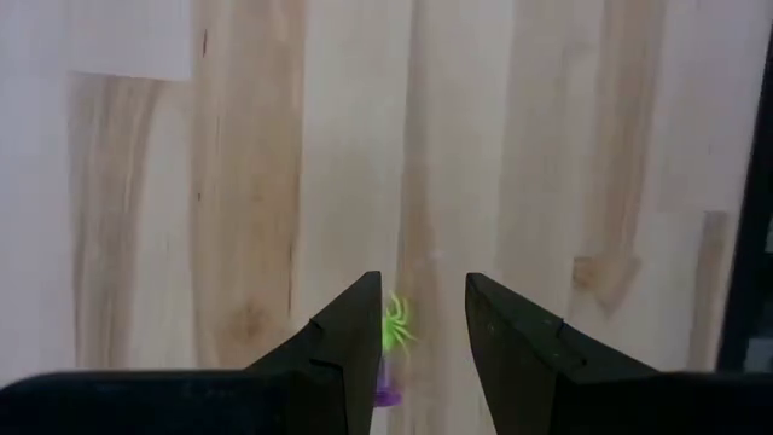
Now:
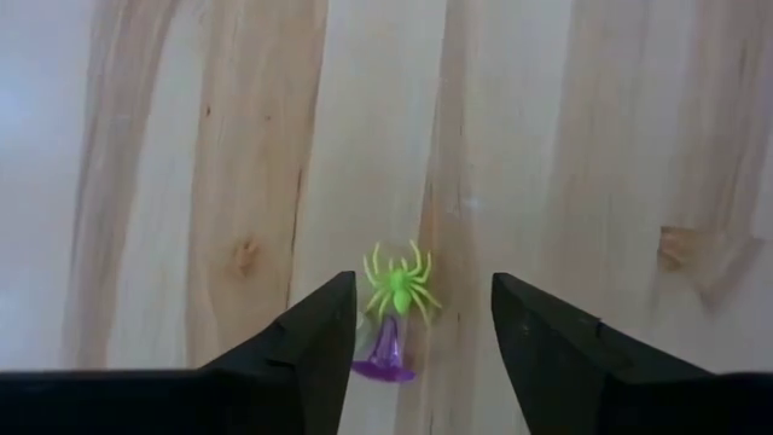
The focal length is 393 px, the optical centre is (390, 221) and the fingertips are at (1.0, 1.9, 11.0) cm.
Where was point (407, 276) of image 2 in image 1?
[390, 320]
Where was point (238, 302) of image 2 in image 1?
[246, 357]
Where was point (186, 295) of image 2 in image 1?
[197, 358]
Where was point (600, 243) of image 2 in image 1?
[532, 275]
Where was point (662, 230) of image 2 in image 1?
[575, 259]
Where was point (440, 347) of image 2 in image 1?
[418, 369]
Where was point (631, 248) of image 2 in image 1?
[553, 276]
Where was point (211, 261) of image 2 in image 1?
[217, 326]
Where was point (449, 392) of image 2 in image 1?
[427, 403]
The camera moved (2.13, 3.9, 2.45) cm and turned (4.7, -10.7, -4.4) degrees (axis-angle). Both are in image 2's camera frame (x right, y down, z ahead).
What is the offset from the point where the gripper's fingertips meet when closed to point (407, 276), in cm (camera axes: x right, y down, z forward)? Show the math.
Same point in image 1: (390, 320)
Lens distortion: small
Without the rotation = (390, 320) rotated by (-4.7, 10.7, 4.4) degrees = (456, 360)
Disparity in y = 360 - 276 = 84 px
Pixels from centre = 360 - 221 = 139 px
Depth = (focal length * move down - pixels from centre * move ahead) / disparity = (393 * 3.9 - 139 * 2.45) / 84 = (1532.7 - 340.55) / 84 = 1192.15 / 84 = 14.2 cm
Right of the camera = (x - centre x) * depth / focal length = (407 - 390) * 14.2 / 393 = 0.6 cm
Down from the camera = (y - centre y) * depth / focal length = (276 - 221) * 14.2 / 393 = 2.0 cm
From the fingertips = (right, down, depth) - fingertips = (0.6, 2.0, 14.2) - (1.0, 1.9, 11.0) = (-0.4, 0.1, 3.2) cm
Is that point where the fingertips would close? no
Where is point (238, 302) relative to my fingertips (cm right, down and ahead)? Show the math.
Same point in image 1: (246, 357)
Lens distortion: small
Without the rotation = (246, 357) rotated by (-4.7, 10.7, 4.4) degrees = (311, 378)
Disparity in y = 378 - 302 = 76 px
Pixels from centre = 378 - 221 = 157 px
Depth = (focal length * move down - pixels from centre * move ahead) / disparity = (393 * 3.9 - 157 * 2.45) / 76 = (1532.7 - 384.65) / 76 = 1148.05 / 76 = 15.1 cm
Right of the camera = (x - centre x) * depth / focal length = (238 - 390) * 15.1 / 393 = -5.8 cm
Down from the camera = (y - centre y) * depth / focal length = (302 - 221) * 15.1 / 393 = 3.1 cm
From the fingertips = (right, down, depth) - fingertips = (-5.8, 3.1, 15.1) - (1.0, 1.9, 11.0) = (-6.8, 1.2, 4.1) cm
Is that point where the fingertips would close? no
